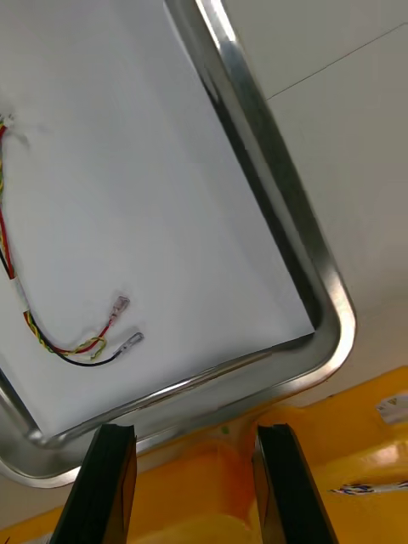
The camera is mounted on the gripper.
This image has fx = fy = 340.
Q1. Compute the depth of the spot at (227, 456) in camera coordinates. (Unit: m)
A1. around 0.242 metres

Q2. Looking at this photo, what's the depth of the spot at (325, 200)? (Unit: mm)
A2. around 203 millimetres

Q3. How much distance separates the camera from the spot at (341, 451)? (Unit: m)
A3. around 0.188 metres

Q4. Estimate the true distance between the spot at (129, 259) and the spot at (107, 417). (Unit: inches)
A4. around 4.7 inches

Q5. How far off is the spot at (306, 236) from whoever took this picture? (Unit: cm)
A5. around 17.7 centimetres

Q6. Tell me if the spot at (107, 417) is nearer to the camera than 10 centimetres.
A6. nope

